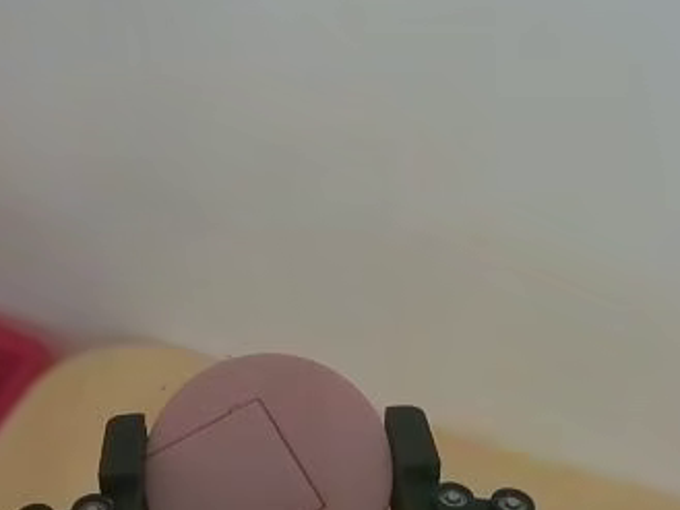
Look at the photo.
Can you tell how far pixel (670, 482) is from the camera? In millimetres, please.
337 mm
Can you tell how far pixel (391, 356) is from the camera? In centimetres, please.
33.4 cm
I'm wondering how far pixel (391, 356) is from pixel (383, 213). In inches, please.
2.8 in
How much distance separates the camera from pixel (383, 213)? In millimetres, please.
291 mm
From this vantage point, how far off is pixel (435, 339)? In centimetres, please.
32.1 cm
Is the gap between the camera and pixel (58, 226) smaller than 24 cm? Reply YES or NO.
NO
